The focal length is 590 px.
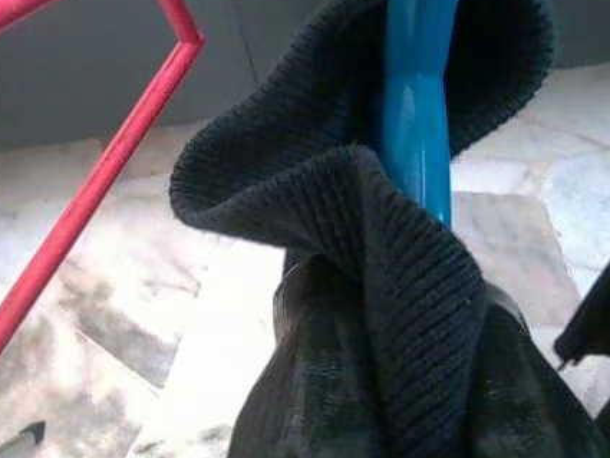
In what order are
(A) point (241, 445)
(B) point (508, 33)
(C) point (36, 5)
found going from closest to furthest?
1. (A) point (241, 445)
2. (B) point (508, 33)
3. (C) point (36, 5)

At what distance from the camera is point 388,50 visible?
0.080m

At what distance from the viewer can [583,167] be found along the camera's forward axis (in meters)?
0.962

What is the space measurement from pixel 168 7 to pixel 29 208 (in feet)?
3.305

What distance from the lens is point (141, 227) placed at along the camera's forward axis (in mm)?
1026

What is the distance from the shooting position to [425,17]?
0.241 ft

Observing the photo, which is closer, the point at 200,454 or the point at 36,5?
the point at 36,5

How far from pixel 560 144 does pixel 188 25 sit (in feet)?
3.062

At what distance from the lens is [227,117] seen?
0.087 meters

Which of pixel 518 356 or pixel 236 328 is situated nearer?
pixel 518 356

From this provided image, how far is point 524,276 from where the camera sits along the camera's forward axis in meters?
0.862

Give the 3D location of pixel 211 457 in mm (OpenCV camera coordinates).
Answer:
(-123, 302, 774)

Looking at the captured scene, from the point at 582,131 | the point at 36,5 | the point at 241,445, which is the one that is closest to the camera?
the point at 241,445

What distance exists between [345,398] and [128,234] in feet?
3.321

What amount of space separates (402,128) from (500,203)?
3.025 ft

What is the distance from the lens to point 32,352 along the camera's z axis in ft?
2.988

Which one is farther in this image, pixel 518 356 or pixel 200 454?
pixel 200 454

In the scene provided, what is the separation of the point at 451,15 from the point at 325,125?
0.082 ft

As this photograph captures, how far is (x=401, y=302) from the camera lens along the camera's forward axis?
6.2 centimetres

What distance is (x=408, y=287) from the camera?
62 millimetres

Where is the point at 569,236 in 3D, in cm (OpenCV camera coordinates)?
(41.5, 1.2, 88.9)

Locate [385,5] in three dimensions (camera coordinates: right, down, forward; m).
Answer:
(0.011, -0.031, 0.079)

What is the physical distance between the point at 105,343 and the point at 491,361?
2.997ft
